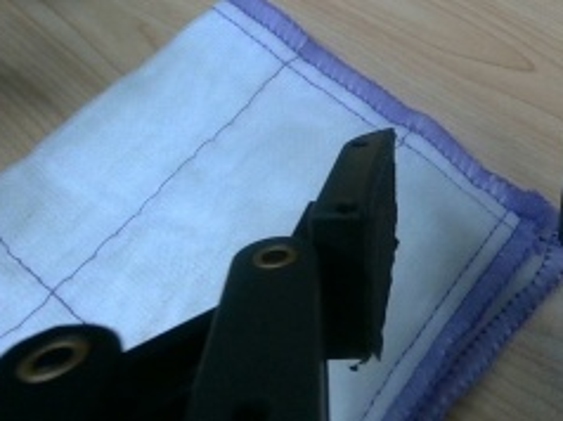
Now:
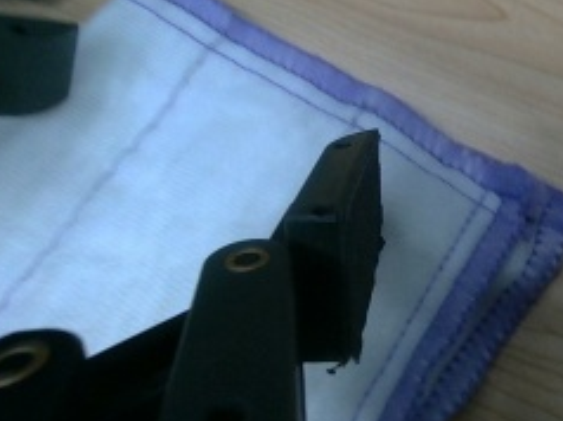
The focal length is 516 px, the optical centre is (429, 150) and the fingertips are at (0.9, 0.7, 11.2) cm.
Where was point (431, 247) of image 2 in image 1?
[460, 250]
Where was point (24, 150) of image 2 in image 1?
[120, 130]
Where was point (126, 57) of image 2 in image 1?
[213, 63]
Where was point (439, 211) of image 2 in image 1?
[469, 222]
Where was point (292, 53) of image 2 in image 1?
[354, 76]
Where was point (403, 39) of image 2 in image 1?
[446, 77]
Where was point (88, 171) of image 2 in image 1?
[174, 154]
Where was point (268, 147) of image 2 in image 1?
[328, 152]
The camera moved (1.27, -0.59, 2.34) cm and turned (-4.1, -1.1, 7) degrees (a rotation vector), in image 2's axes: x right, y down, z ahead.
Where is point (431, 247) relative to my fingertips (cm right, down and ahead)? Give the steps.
Match in image 1: (460, 250)
Lens distortion: small
Corrected for the turn = (460, 250) rotated by (4.1, 1.1, -7) degrees = (479, 207)
Disparity in x = 479 - 431 = 48 px
Pixels from centre = 479 - 429 = 50 px
Depth = (focal length × move right - pixels from centre × move ahead) / disparity = (516 × 1.27 - 50 × 2.34) / 48 = (655.32 - 117) / 48 = 538.32 / 48 = 11.2 cm
Right of the camera = (x - centre x) × depth / focal length = (431 - 429) × 11.2 / 516 = 0.0 cm
Down from the camera = (y - centre y) × depth / focal length = (247 - 150) × 11.2 / 516 = 2.1 cm
From the fingertips = (right, down, depth) - fingertips = (0.0, 2.1, 11.2) - (0.9, 0.7, 11.2) = (-0.9, 1.4, 0.0) cm
Between the fingers? maybe
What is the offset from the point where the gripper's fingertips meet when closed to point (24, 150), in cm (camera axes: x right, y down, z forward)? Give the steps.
Match in image 1: (120, 130)
Lens distortion: small
Corrected for the turn = (120, 130) rotated by (4.1, 1.1, -7) degrees = (130, 130)
Disparity in x = 130 - 24 = 106 px
Pixels from centre = 130 - 429 = -299 px
Depth = (focal length × move right - pixels from centre × move ahead) / disparity = (516 × 1.27 - (-299) × 2.34) / 106 = (655.32 - (-699.66)) / 106 = 1354.98 / 106 = 12.8 cm
Right of the camera ≈ -10.2 cm
Down from the camera ≈ 0.0 cm
From the fingertips = (right, down, depth) - fingertips = (-10.2, 0.0, 12.8) - (0.9, 0.7, 11.2) = (-11.1, -0.7, 1.6) cm
Between the fingers? no
